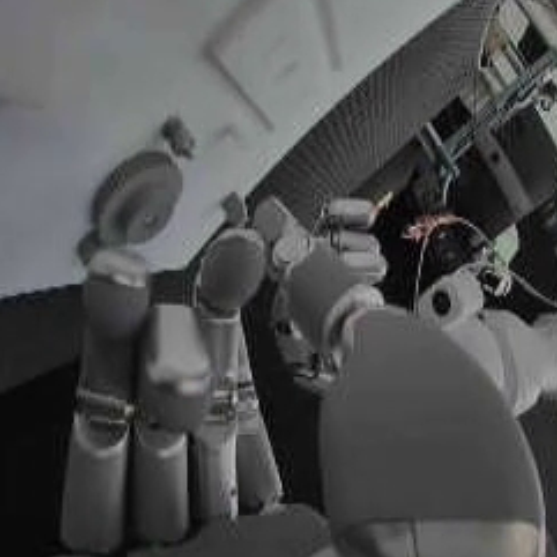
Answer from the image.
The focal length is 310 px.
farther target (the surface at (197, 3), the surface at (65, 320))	surface at (65, 320)
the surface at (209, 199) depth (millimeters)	271
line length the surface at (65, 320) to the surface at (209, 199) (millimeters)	156
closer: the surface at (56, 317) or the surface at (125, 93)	surface at (125, 93)
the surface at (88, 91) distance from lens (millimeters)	109
